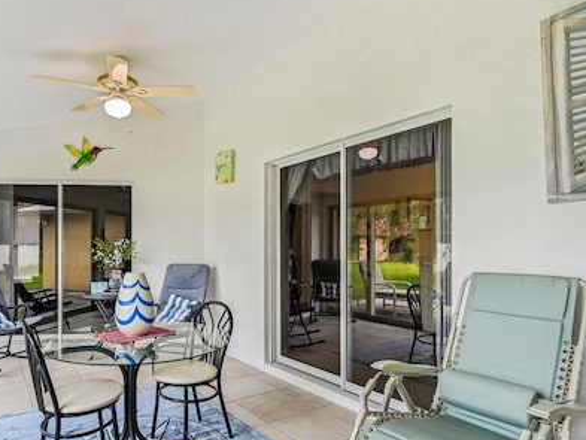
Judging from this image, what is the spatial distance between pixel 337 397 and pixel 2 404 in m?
2.65

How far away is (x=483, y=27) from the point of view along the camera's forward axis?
2.58m

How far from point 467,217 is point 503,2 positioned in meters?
1.15

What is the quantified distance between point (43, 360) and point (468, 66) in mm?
2755

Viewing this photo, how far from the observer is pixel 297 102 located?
3899 mm

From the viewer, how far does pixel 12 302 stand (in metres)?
4.76

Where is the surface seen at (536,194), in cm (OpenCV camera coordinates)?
(120, -12, 232)

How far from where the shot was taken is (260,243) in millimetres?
4288

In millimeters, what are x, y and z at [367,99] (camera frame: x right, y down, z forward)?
(516, -865, 3246)

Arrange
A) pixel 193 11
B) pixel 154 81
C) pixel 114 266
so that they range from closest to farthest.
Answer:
1. pixel 193 11
2. pixel 154 81
3. pixel 114 266

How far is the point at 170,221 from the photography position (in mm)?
5246

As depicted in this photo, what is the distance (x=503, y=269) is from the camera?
243 cm

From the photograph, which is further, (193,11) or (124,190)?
(124,190)

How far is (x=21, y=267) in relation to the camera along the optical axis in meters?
4.85

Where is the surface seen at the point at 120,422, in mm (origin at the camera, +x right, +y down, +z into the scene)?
(-1230, 1442, 2805)

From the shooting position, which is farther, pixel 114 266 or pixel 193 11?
pixel 114 266

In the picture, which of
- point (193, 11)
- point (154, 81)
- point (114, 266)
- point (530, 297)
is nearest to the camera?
point (530, 297)

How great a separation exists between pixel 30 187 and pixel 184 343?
3.68m

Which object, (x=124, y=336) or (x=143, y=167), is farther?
(x=143, y=167)

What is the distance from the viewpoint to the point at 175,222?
207 inches

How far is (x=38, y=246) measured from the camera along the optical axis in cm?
491

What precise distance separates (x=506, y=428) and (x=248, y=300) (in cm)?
286

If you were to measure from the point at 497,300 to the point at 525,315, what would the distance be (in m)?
0.14
